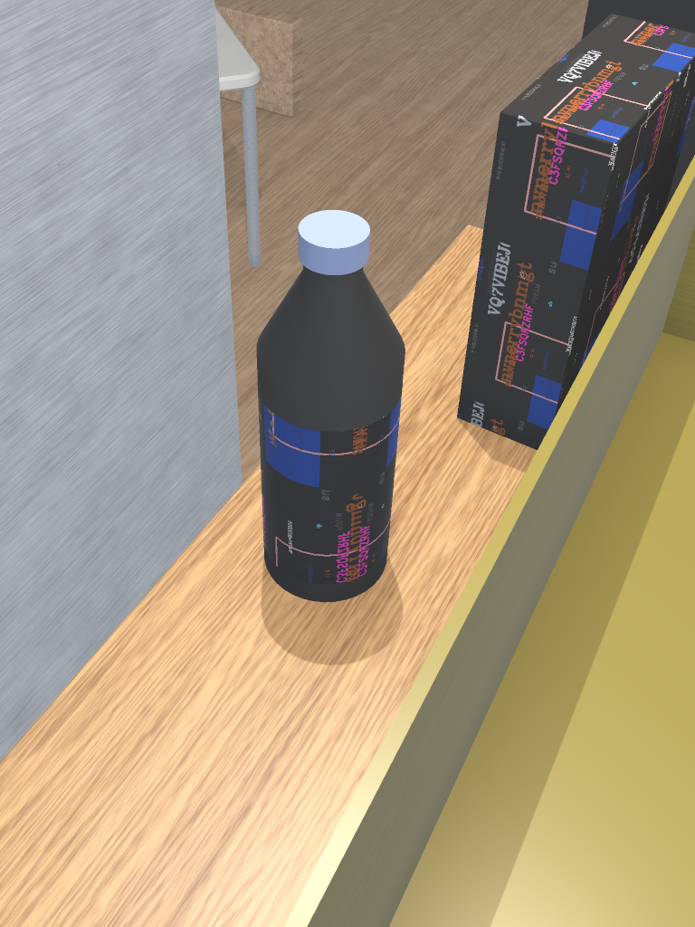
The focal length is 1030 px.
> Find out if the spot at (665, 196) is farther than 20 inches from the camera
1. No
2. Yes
2
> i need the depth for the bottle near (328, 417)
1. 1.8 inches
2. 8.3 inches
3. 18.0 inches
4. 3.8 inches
3
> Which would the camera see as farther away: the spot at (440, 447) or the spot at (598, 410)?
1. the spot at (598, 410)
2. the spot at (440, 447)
2
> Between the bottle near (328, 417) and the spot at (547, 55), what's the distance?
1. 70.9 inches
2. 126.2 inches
2
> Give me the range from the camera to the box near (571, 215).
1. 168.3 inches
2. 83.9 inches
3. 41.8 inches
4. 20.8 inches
4
